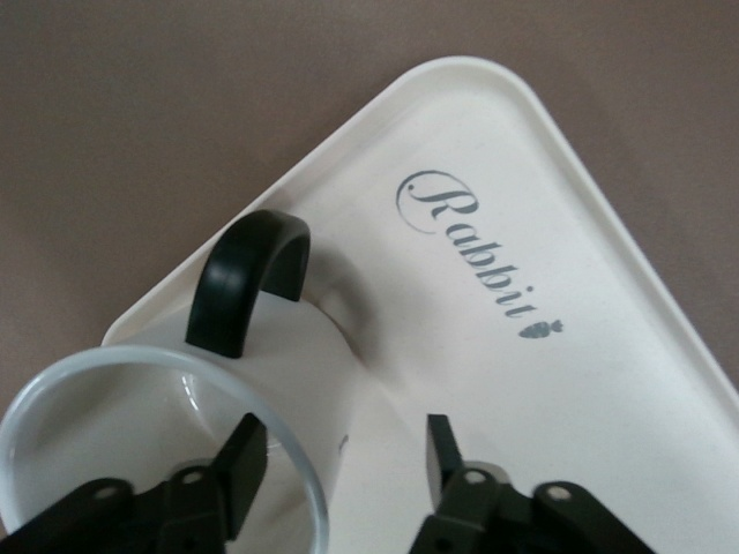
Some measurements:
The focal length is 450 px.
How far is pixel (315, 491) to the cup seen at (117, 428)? 9 centimeters
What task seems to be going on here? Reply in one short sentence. The gripper seems to be picking up a mug from a tray or setting it down there.
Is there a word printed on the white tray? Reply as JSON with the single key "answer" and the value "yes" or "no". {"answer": "yes"}
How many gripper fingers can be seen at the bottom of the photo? Two fingers
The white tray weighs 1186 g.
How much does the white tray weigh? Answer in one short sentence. The white tray weighs 1186 g.
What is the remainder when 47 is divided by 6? Five
